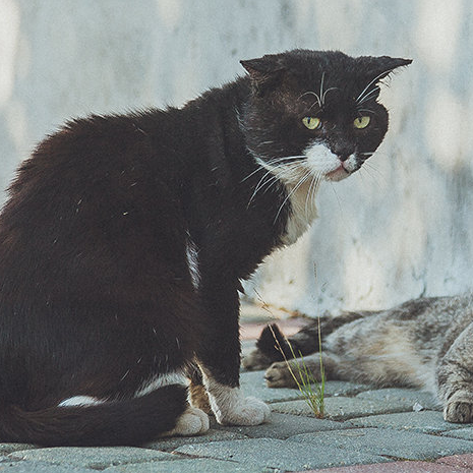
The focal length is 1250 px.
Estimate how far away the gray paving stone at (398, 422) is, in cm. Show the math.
Edge pixels: (352, 419), (459, 427)
Physical span: about 35.5 cm
Span in pixels = sqrt((459 - 352)^2 + (427 - 419)^2) = 107 px
Distance from the camera = focal length * physical span / span in pixels = 1250 * 35.5 / 107 = 414.7 cm
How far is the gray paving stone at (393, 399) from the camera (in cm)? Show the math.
Edge pixels: (356, 397), (436, 398)
Physical span: about 29.1 cm
Span in pixels = sqrt((436 - 356)^2 + (398 - 397)^2) = 80 px
Distance from the camera = focal length * physical span / span in pixels = 1250 * 29.1 / 80 = 454.7 cm
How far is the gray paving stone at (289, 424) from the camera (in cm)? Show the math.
Edge pixels: (228, 428), (350, 426)
Physical span: about 38.6 cm
Span in pixels = sqrt((350 - 228)^2 + (428 - 426)^2) = 122 px
Distance from the camera = focal length * physical span / span in pixels = 1250 * 38.6 / 122 = 395.5 cm
